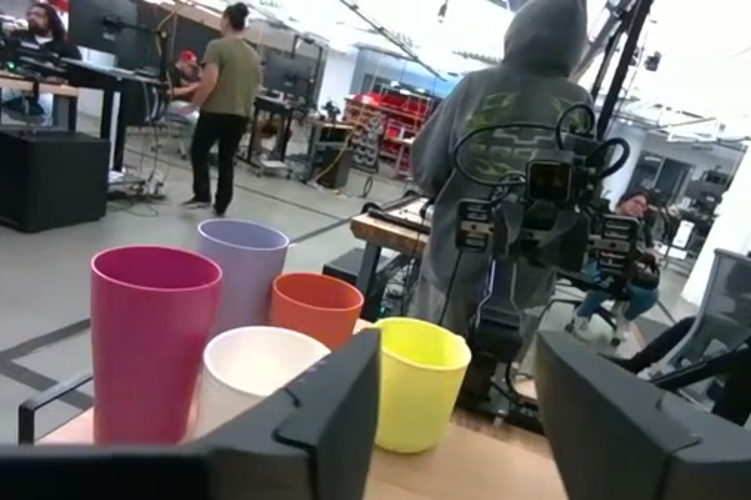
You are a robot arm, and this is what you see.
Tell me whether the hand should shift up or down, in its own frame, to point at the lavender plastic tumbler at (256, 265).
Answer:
Down
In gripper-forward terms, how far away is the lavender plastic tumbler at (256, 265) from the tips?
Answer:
10.9 in
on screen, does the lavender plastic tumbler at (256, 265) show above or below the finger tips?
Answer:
Above
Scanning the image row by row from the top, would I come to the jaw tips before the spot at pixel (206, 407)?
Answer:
Yes
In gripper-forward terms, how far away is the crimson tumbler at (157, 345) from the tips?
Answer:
6.5 in
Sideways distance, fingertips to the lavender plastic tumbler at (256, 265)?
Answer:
5.8 in to the left
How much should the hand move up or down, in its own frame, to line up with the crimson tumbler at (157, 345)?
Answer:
3.5 in down
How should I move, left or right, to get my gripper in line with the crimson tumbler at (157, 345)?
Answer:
Left
